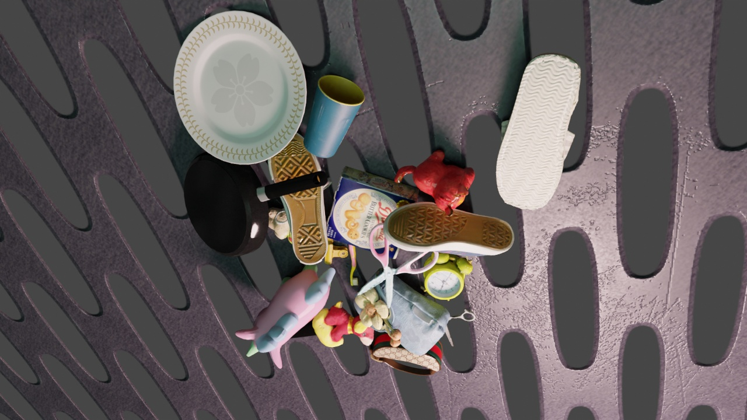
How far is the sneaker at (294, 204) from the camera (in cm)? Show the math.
Opposite edges: (287, 144), (323, 259)
Actual span across the line of sight ~ 21.8 cm
Span in pixels = sqrt((323 - 287)**2 + (259 - 144)**2) = 121 px
Focal length ~ 540 px
Distance = focal length * actual span / span in pixels = 540 * 21.8 / 121 = 97.3 cm
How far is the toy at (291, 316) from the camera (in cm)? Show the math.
Opposite edges: (312, 265), (249, 356)
Actual span across the line of sight ~ 22.4 cm
Span in pixels = sqrt((312 - 249)**2 + (356 - 265)**2) = 111 px
Distance = focal length * actual span / span in pixels = 540 * 22.4 / 111 = 109.0 cm
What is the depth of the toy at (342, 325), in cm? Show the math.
Opposite edges: (313, 328), (373, 329)
Actual span across the line of sight ~ 13.0 cm
Span in pixels = sqrt((373 - 313)**2 + (329 - 328)**2) = 60 px
Distance = focal length * actual span / span in pixels = 540 * 13.0 / 60 = 117.0 cm
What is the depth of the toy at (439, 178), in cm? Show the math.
Opposite edges: (400, 167), (459, 205)
Actual span across the line of sight ~ 11.8 cm
Span in pixels = sqrt((459 - 400)**2 + (205 - 167)**2) = 70 px
Distance = focal length * actual span / span in pixels = 540 * 11.8 / 70 = 91.0 cm
